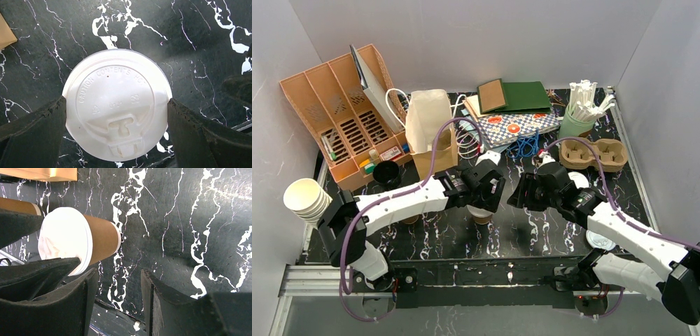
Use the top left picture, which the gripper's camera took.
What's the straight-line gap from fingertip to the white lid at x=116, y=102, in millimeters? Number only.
4
